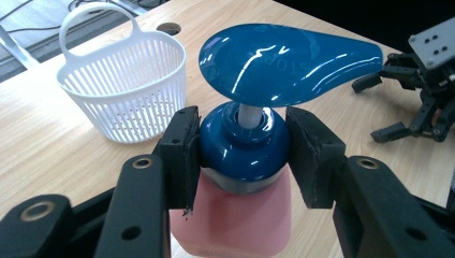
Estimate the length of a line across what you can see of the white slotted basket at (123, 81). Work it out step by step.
Physical span ≈ 12.7 cm
Opposite edges: (91, 120), (141, 31)
Span in the image = √((141 - 91)² + (120 - 31)²) = 102 px
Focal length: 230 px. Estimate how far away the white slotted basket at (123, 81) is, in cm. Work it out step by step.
Depth = focal length · physical span / span in the image = 230 · 12.7 / 102 = 28.6 cm
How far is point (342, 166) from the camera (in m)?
0.076
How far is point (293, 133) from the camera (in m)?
0.098
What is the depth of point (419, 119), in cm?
28.3
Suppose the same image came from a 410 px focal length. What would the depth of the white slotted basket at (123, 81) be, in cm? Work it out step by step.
Depth = focal length · physical span / span in the image = 410 · 12.7 / 102 = 51.0 cm
